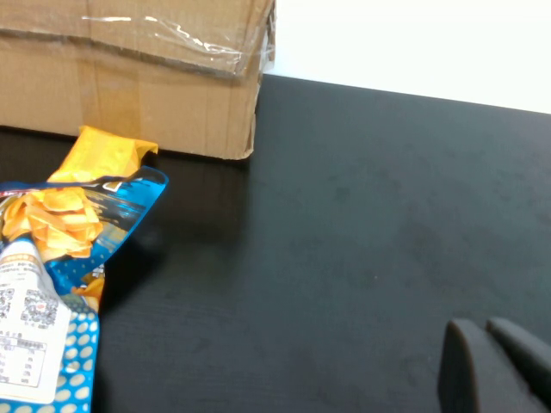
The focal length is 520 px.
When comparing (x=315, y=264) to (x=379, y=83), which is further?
(x=379, y=83)

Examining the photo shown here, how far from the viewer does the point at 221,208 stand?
1.400 feet

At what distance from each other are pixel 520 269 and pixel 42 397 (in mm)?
371

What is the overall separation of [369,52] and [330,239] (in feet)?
0.951

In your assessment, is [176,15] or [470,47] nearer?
[176,15]

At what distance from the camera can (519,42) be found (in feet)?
1.975

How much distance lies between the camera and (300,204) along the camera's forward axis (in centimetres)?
44.7

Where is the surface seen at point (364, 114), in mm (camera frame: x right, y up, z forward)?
(106, 109, 572)

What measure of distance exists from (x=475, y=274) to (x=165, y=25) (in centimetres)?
31.1

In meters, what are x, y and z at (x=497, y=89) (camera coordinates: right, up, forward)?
(0.279, 0.150, 0.638)

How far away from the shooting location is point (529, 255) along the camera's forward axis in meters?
0.452

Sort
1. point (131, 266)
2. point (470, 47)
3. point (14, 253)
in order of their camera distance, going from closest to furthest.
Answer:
point (14, 253) → point (131, 266) → point (470, 47)

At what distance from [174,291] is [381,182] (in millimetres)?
231

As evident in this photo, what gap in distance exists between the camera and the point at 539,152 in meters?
0.580

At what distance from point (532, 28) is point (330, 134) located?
0.275 m

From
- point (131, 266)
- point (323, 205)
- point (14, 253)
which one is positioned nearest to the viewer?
point (14, 253)

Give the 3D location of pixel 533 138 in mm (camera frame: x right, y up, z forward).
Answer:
(304, 85, 599)

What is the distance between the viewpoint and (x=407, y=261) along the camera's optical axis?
42.1 centimetres

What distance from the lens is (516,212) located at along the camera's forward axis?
0.494m

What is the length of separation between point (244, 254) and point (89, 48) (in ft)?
0.658

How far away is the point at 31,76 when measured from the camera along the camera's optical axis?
42.7cm

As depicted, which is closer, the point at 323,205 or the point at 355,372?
the point at 355,372

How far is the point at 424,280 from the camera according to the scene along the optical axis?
1.341 ft
